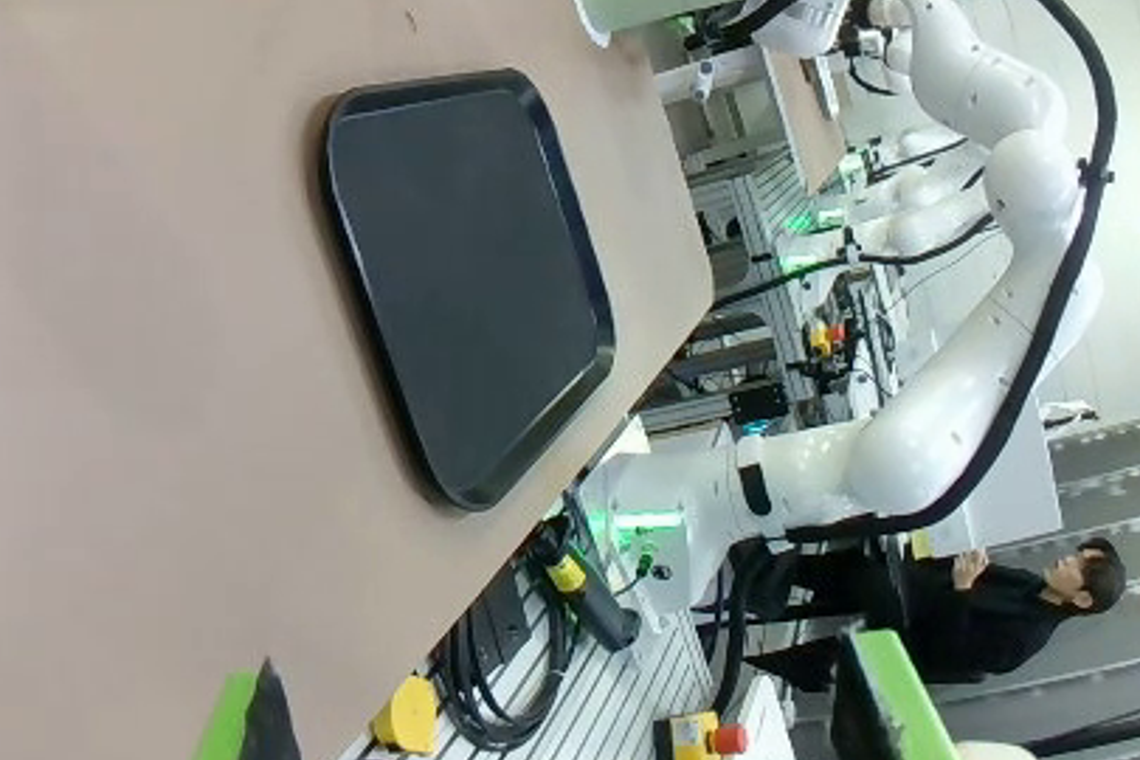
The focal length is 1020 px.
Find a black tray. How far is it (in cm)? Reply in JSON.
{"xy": [446, 173], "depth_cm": 67.6}
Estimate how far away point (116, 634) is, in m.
0.354
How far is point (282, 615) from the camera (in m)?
0.443
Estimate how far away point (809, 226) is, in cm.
284.1
